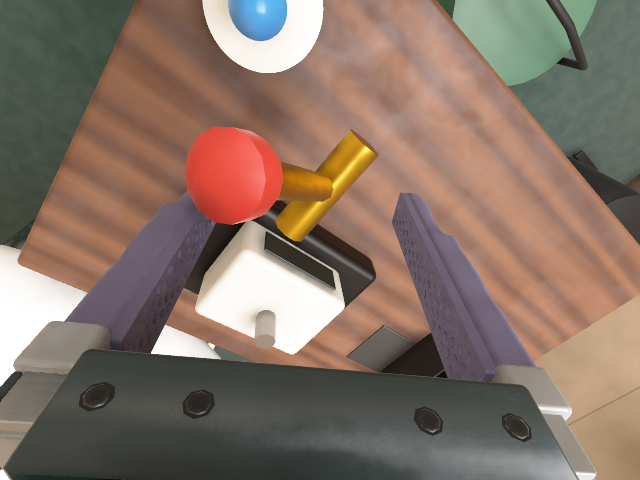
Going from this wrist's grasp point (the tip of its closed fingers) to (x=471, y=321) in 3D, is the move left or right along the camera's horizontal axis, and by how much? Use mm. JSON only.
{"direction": "right", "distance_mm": 45}

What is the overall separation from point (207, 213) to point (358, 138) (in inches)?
4.16

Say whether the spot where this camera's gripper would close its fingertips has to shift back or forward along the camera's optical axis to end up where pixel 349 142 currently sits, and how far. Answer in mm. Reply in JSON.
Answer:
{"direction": "forward", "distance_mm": 20}

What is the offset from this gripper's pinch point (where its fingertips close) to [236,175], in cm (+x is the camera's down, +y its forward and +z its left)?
(0.2, -6.6, 2.0)

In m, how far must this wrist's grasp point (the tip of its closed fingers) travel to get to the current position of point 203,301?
0.150

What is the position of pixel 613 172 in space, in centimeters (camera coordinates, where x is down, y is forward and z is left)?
(-25.5, 132.2, -110.9)

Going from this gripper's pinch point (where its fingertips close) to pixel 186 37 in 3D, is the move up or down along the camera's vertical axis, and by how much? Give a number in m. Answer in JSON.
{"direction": "up", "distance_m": 0.121}

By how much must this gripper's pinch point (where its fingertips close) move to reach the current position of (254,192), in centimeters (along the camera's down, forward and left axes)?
(0.6, -6.4, 1.6)

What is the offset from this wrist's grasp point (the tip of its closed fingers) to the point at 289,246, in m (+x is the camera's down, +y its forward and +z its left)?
(0.026, 0.118, 0.021)

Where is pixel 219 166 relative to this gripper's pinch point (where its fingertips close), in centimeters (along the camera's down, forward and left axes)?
(-0.1, -6.7, 2.5)

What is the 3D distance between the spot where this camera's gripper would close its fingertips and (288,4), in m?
0.125

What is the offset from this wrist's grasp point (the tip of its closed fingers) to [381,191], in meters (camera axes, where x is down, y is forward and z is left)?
(-0.025, 0.157, -0.061)

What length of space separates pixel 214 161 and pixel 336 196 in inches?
4.27

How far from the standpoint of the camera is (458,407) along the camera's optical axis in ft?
0.197

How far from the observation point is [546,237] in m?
0.372

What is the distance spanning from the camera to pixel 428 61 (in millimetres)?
267

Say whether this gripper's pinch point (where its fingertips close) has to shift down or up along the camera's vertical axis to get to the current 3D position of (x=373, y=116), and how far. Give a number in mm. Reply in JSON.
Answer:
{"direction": "up", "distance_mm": 81}

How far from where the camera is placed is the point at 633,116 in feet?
3.957

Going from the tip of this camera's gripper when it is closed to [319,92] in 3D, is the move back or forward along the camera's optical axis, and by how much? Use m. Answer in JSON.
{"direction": "forward", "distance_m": 0.105}
